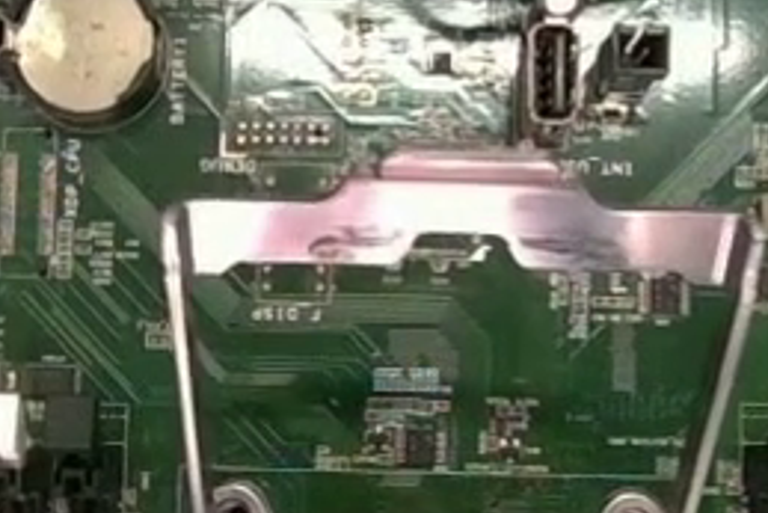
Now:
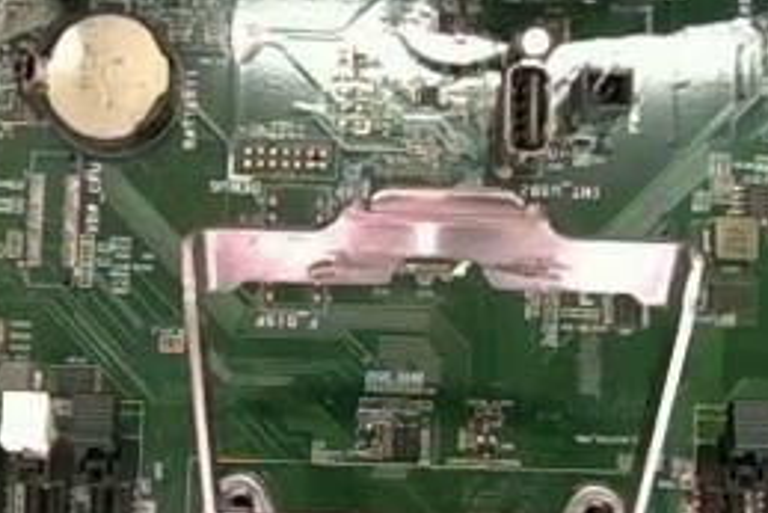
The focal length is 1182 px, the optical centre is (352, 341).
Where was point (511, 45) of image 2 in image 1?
[532, 5]
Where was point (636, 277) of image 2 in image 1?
[686, 251]
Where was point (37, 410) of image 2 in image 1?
[6, 413]
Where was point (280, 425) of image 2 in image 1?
[279, 429]
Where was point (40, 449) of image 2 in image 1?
[10, 456]
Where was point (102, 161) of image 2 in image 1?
[80, 138]
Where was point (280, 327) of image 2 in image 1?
[278, 320]
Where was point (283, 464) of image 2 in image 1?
[283, 472]
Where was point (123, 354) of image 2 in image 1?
[105, 351]
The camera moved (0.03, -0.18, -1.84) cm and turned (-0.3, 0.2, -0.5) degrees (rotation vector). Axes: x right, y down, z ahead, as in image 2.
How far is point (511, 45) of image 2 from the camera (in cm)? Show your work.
In image 1: (532, 5)
Lens distortion: small
Corrected for the turn = (532, 5) rotated by (0.3, -0.2, 0.5) degrees = (531, 0)
Parallax in y = 0 - 45 = -45 px
Pixels from centre = 0 - 341 = -341 px
Depth = (focal length × move down - pixels from centre × move ahead) / parallax = (1182 × (-0.18) - (-341) × (-1.84)) / (-45) = (-212.76 - 627.44) / (-45) = -840.2 / (-45) = 18.7 cm
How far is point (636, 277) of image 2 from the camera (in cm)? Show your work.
In image 1: (686, 251)
Lens distortion: small
Corrected for the turn = (686, 251) rotated by (0.3, -0.2, 0.5) degrees = (682, 248)
Parallax in x = 682 - 636 = 46 px
Pixels from centre = 682 - 352 = 330 px
Depth = (focal length × move right - pixels from centre × move ahead) / parallax = (1182 × 0.03 - 330 × (-1.84)) / 46 = (35.46 - (-607.2)) / 46 = 642.66 / 46 = 14.0 cm
